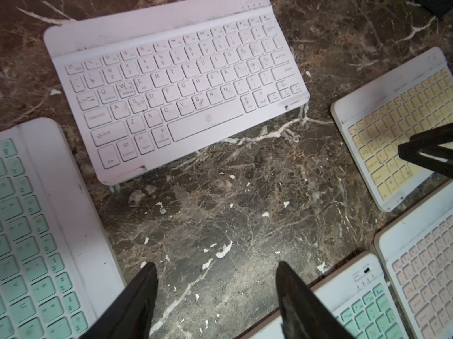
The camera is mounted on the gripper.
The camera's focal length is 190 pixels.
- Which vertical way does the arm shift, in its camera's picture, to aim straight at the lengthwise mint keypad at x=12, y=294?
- Shift down.
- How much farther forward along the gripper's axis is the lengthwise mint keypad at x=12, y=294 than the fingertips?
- About 2.9 cm, forward only.
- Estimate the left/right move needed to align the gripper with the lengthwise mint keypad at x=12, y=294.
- Around 16.1 cm to the left.
